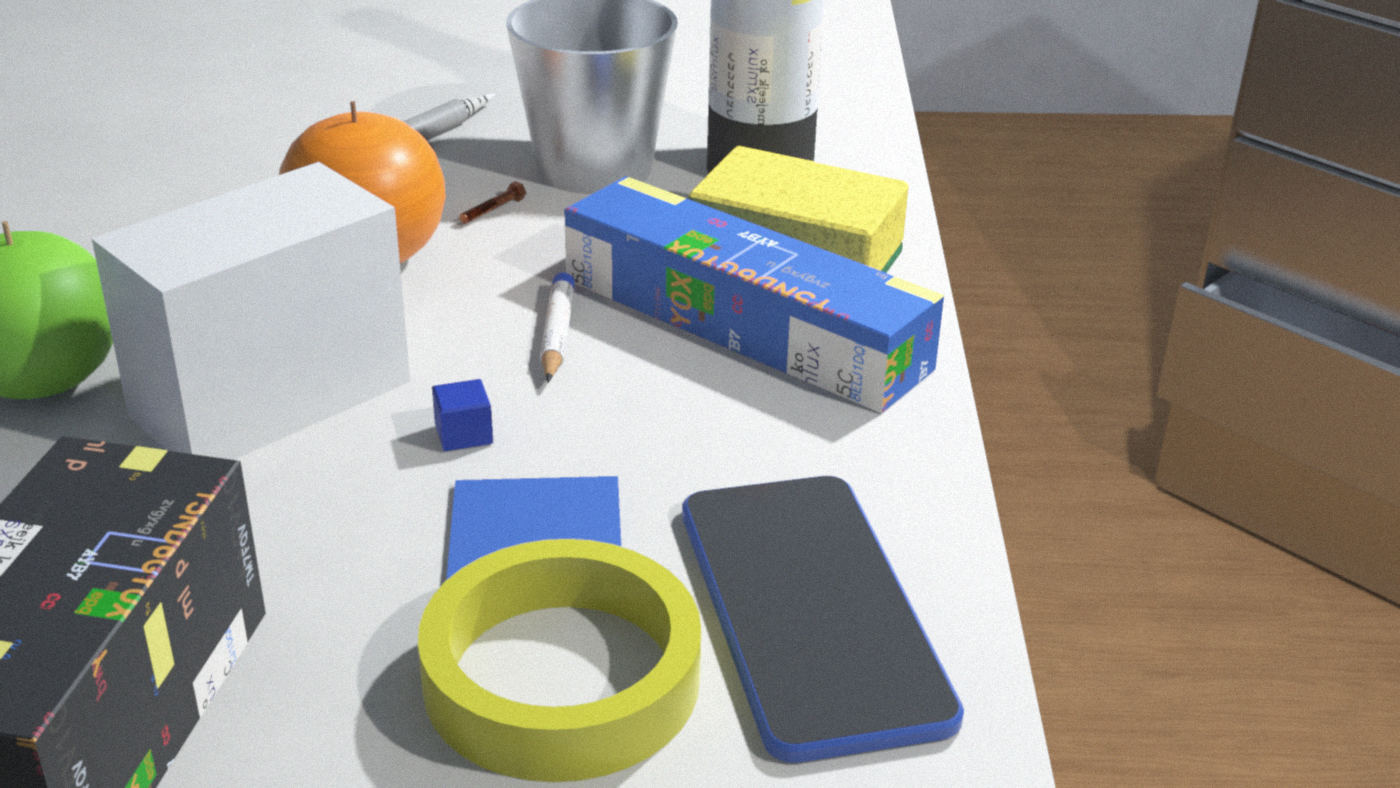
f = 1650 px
Figure out whether the spot at column 290, row 2 or the box near column 756, row 291 is nearer the camera.

The box near column 756, row 291

Is the distance from the camera to the cup near column 592, row 92 smaller than the distance from the camera to the block near column 255, row 311? Yes or no?

No

Which is further into the scene, the pen near column 557, row 324 or the spot at column 776, row 718?

The pen near column 557, row 324

In this picture, how far from the camera is the spot at column 533, row 83?

0.858 m

What is the distance between the camera and the spot at column 254, row 176?

0.901 m

Which is nearer to us in this shot, the spot at column 1078, row 150 or the spot at column 853, row 372?

The spot at column 853, row 372

